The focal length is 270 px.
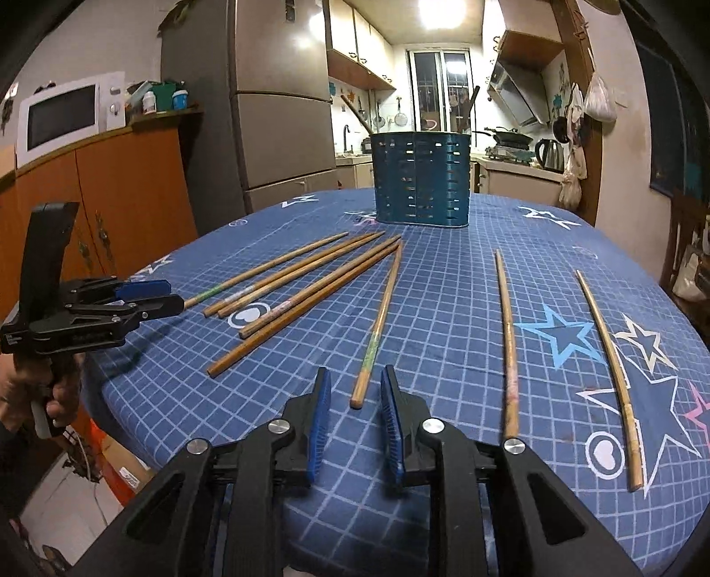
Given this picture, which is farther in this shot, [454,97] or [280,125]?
[454,97]

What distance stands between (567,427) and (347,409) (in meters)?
0.114

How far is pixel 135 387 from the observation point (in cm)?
13.7

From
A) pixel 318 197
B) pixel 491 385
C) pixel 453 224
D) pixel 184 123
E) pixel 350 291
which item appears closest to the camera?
pixel 491 385

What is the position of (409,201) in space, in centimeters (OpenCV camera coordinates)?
(8.0, -14.6, 37.4)

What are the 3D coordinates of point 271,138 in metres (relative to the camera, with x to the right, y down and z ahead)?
(-0.289, -0.577, 0.808)

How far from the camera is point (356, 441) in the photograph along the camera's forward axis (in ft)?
0.361

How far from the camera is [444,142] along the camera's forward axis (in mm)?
308

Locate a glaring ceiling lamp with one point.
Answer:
(437,13)

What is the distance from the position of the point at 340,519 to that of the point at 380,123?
142.39 inches

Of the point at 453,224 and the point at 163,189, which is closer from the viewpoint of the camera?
the point at 453,224

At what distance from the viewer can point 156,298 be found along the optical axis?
0.180 m

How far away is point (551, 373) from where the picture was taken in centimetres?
12.6

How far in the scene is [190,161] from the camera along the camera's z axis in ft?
2.847

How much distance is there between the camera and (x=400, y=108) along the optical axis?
2716 mm

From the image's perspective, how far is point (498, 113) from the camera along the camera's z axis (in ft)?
7.459

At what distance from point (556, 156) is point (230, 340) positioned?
5.918ft

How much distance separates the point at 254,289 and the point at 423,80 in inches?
143.99
